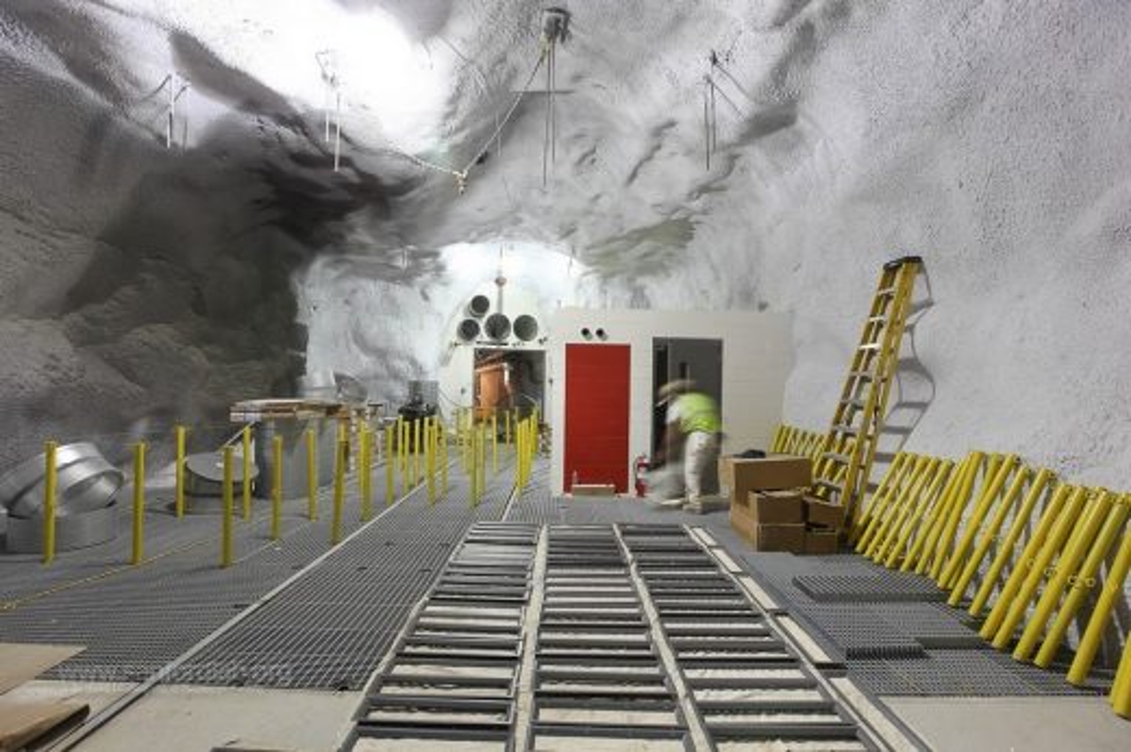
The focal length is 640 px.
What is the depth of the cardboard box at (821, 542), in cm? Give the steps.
Edges: (804, 541), (839, 541)
Real size ≈ 33.4 cm
Size in pixels = 839 - 804 = 35 px
Distance from the camera = focal length × real size / size in pixels = 640 × 33.4 / 35 = 610.7 cm
